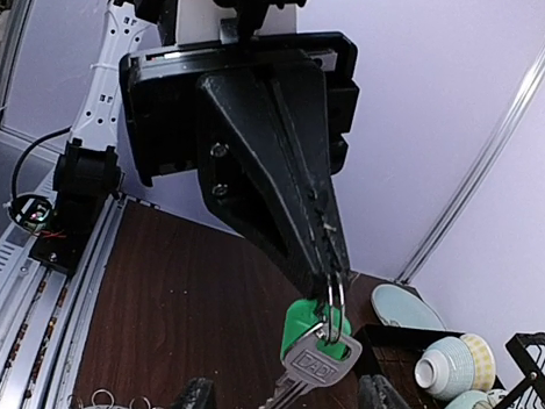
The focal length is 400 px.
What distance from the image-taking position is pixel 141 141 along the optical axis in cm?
14.7

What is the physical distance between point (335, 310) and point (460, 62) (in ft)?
2.567

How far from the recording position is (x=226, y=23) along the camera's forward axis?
14.6 centimetres

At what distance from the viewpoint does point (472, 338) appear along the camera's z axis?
1.938 feet

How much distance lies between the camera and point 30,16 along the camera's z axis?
558 mm

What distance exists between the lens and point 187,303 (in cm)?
54.7

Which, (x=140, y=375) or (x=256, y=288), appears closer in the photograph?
(x=140, y=375)

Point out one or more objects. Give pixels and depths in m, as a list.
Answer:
- key (312, 349): 0.112 m

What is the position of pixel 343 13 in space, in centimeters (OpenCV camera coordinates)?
(12.7, -34.3, 64.4)

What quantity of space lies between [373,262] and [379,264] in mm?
20

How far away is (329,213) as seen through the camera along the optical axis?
0.385 feet

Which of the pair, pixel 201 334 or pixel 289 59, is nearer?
pixel 289 59

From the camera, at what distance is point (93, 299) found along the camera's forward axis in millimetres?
468

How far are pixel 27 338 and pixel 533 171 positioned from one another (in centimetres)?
91.8

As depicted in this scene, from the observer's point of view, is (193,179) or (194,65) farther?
(193,179)

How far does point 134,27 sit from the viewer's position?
1.454ft

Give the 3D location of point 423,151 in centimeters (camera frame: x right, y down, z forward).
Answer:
(33.1, -11.4, 81.5)

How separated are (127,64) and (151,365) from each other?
0.392 metres
